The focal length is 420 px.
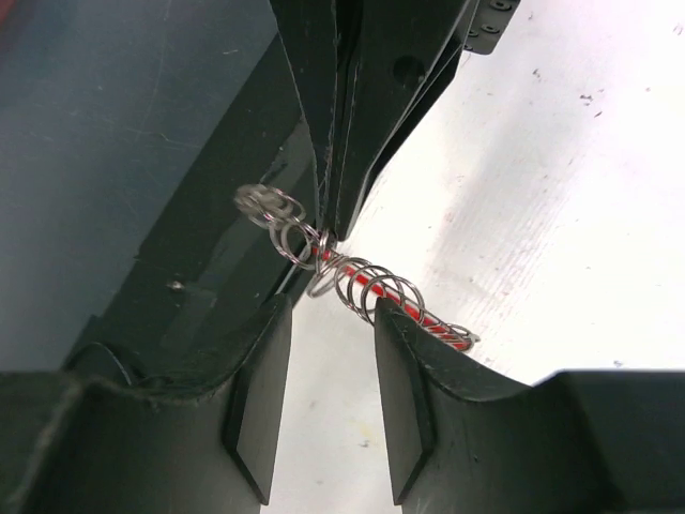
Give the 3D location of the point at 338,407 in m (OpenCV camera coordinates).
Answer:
(-0.001, 0.118, 0.328)

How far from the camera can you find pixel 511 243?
1.047ft

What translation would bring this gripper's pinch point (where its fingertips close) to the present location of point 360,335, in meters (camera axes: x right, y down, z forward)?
(0.019, 0.045, 0.184)

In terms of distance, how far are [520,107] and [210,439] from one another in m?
0.350

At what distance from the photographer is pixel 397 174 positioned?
347 millimetres

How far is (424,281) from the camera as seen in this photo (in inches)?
12.95

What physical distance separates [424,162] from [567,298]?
150 millimetres

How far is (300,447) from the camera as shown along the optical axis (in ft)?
1.082

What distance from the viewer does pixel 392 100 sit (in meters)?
0.109

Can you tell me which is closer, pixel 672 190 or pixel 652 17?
pixel 672 190

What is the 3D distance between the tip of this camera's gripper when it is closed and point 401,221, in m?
0.204

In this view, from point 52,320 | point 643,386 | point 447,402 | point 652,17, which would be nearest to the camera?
point 643,386

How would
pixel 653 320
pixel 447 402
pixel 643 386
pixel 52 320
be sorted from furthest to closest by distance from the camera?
pixel 52 320 > pixel 653 320 > pixel 447 402 > pixel 643 386

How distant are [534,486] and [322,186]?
0.119 meters

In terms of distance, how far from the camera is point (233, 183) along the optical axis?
1.241ft

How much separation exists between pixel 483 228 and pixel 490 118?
0.091 m

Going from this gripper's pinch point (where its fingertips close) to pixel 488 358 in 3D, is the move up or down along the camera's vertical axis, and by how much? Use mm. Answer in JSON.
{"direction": "down", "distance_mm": 56}

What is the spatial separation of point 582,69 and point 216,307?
1.166 feet

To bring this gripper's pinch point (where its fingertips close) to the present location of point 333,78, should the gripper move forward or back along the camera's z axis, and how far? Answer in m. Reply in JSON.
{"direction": "back", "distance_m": 0.039}

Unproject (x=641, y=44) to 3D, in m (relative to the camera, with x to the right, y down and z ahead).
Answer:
(0.232, -0.162, 0.320)

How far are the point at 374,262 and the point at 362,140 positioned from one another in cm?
22.1

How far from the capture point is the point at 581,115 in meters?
0.322

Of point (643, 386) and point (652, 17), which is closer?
point (643, 386)

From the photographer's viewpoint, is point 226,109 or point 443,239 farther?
point 226,109

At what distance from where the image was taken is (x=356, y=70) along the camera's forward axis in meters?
0.106

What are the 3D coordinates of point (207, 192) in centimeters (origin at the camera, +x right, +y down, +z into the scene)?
(-12.1, -5.8, 38.3)

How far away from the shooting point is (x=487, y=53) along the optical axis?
0.150 metres
